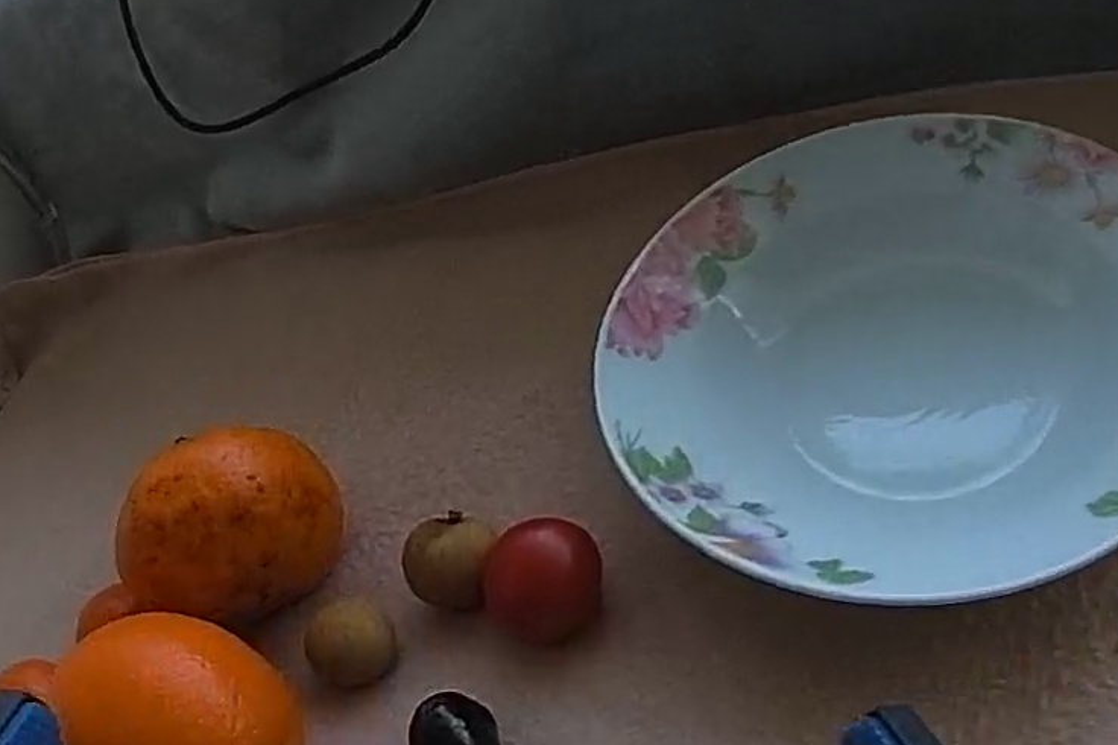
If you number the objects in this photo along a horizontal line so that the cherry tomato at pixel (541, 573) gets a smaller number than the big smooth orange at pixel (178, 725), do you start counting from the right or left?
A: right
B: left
A
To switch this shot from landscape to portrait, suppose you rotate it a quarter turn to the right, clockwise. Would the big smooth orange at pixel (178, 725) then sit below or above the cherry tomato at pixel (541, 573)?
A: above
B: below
A
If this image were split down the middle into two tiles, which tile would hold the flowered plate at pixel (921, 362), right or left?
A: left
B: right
B
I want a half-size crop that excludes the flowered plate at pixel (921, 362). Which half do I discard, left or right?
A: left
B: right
B
